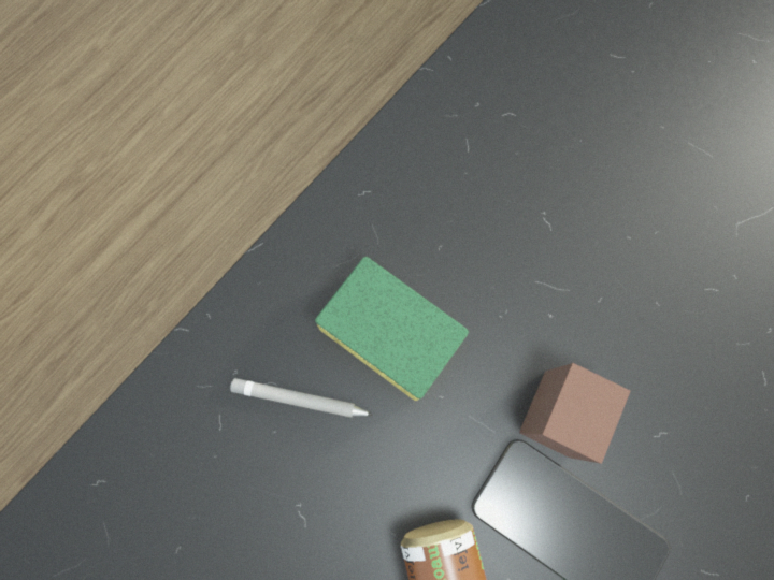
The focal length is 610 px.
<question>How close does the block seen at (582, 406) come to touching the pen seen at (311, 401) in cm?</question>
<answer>~11.6 cm</answer>
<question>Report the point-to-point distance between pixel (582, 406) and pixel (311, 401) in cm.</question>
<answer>~20.0 cm</answer>
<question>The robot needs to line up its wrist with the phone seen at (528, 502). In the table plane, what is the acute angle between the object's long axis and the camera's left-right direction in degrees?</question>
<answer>~34°</answer>
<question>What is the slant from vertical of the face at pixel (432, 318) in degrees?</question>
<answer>~90°</answer>
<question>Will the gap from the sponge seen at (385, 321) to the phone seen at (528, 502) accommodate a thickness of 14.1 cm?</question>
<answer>no</answer>
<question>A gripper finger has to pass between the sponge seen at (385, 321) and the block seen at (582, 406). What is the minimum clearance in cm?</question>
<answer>~7.2 cm</answer>
